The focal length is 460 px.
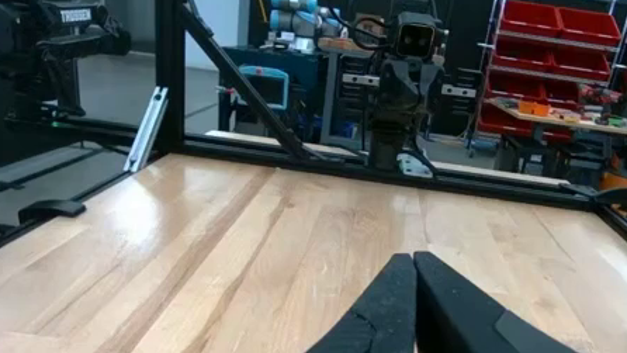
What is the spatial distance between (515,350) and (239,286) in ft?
1.27

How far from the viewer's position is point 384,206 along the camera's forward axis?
641 millimetres

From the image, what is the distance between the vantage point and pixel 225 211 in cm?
57.9

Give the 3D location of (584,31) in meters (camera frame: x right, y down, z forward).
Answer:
(2.201, -1.183, 3.504)

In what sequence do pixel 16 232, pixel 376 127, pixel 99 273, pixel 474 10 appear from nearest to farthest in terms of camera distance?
pixel 99 273 → pixel 16 232 → pixel 376 127 → pixel 474 10

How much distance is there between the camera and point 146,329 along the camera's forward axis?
35.9cm

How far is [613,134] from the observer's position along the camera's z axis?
255.9 cm

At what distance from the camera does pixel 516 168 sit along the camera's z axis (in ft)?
8.49

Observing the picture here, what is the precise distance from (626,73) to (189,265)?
13.737 ft

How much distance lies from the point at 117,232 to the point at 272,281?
184 mm

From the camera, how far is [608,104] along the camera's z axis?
2837mm

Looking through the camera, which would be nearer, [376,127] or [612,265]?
[612,265]

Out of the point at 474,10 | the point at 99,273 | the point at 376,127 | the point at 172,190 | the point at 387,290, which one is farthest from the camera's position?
the point at 474,10

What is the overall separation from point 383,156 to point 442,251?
0.25 m

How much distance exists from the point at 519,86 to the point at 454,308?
4.10 meters

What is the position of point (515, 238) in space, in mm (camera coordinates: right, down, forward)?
(267, 82, 575)

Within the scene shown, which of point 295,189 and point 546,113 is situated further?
point 546,113

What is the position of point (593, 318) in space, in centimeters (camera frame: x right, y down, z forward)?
(27.4, 13.9, 41.2)

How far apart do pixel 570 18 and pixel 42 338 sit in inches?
164.52

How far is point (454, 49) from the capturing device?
4.02m

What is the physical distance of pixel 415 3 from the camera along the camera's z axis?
0.60 meters

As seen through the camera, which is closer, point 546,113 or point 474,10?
point 546,113

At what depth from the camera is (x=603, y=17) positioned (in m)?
3.47
